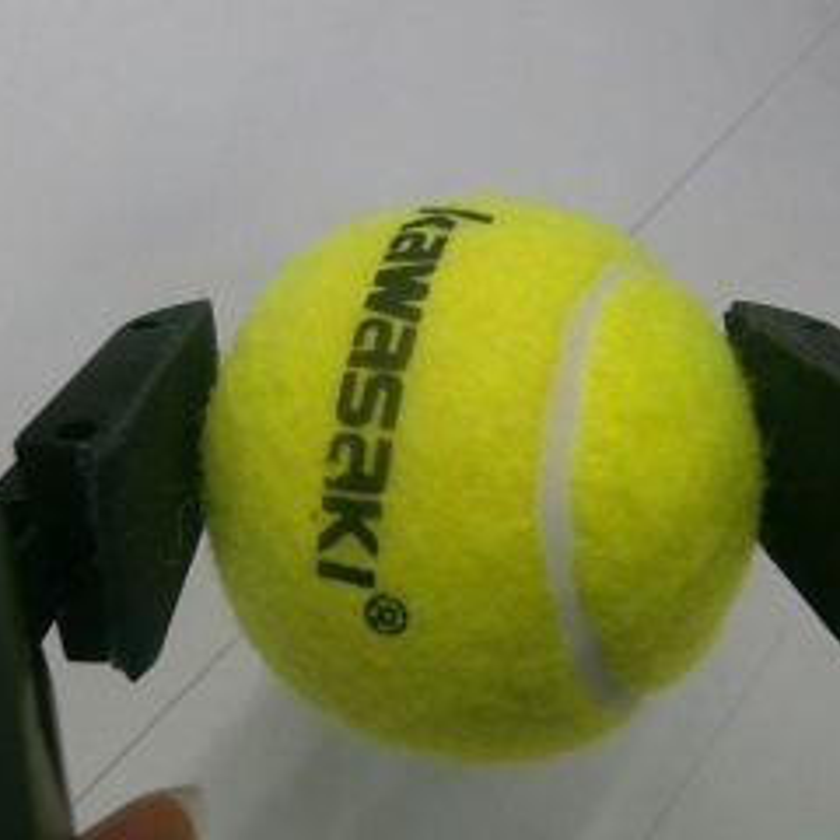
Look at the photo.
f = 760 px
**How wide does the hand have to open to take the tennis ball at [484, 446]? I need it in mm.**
About 65 millimetres across.

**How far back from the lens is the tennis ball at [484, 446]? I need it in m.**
Around 0.076 metres.

